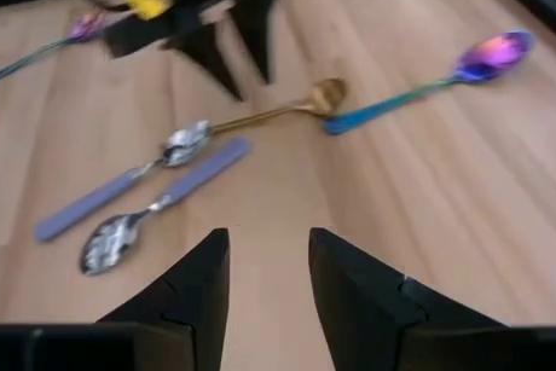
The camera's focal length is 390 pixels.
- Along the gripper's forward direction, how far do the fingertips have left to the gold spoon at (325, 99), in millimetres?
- 272 millimetres
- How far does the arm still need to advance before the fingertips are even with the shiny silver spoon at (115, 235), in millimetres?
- 167 millimetres
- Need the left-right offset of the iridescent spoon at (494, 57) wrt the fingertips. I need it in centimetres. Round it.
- 22 centimetres right
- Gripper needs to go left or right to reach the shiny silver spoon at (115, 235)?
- left
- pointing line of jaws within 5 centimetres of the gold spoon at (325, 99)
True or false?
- false
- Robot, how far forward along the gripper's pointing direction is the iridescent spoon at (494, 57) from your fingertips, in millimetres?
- 261 millimetres
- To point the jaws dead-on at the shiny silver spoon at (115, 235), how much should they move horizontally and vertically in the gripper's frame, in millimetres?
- 104 millimetres left, 92 millimetres down
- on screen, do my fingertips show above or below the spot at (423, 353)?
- above
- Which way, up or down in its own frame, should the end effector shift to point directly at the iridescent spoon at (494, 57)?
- up
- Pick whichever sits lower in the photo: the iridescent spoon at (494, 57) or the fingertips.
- the fingertips
